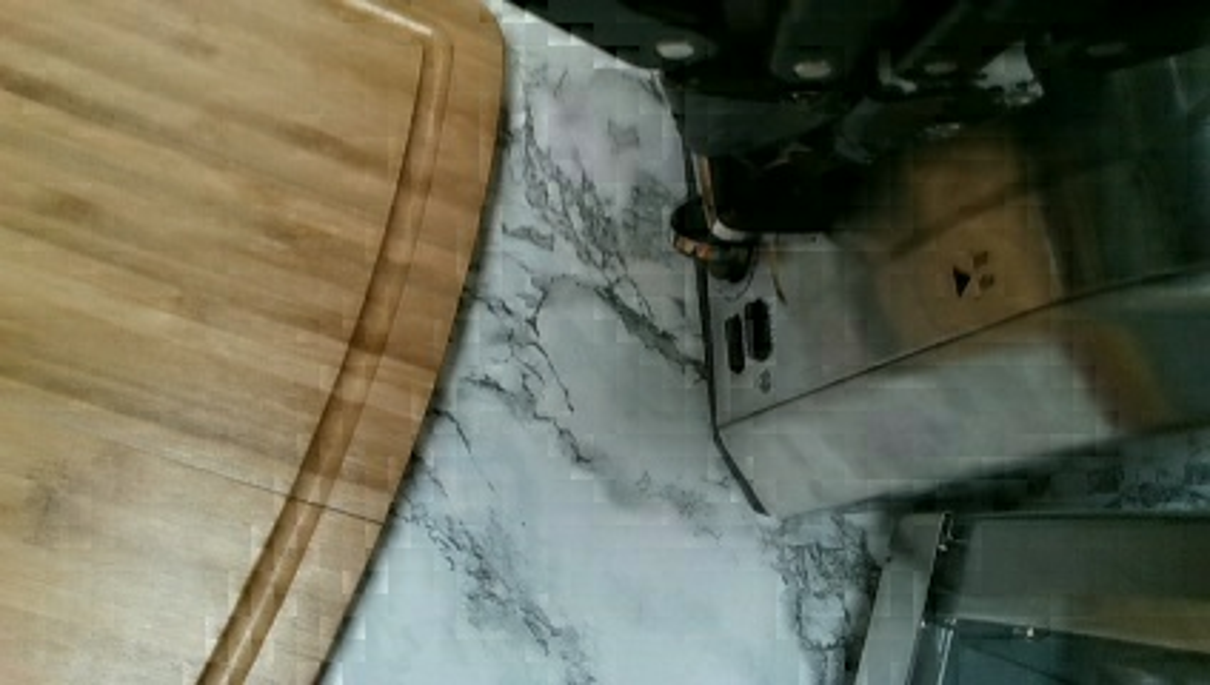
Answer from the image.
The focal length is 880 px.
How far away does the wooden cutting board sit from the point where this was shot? 24.9 centimeters.
